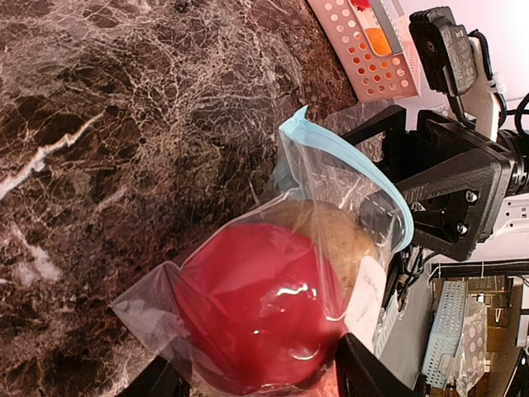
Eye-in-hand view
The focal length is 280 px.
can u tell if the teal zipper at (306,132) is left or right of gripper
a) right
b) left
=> a
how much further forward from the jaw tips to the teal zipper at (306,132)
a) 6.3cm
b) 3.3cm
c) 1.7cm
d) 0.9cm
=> a
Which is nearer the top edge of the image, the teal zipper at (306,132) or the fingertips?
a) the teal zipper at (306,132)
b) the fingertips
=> a
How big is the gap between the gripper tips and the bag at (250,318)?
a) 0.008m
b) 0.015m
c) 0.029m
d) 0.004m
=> c
